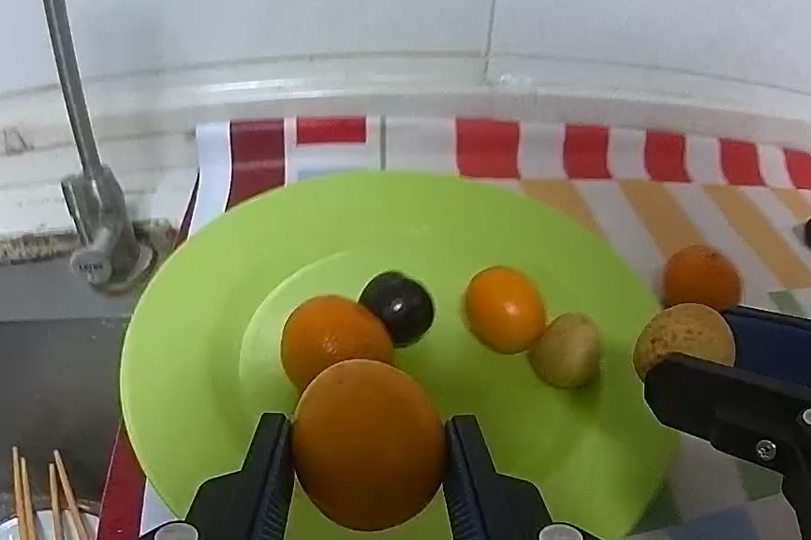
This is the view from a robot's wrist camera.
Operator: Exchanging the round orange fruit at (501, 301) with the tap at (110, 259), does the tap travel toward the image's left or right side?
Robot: right
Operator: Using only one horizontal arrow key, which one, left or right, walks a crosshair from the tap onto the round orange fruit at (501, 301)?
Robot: right
